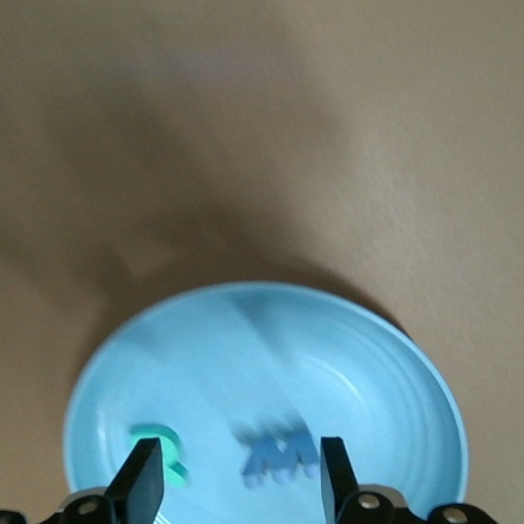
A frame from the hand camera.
What about the blue plate at (364, 346), within 6.2 centimetres of the jaw tips? Answer yes or no.
Answer: no
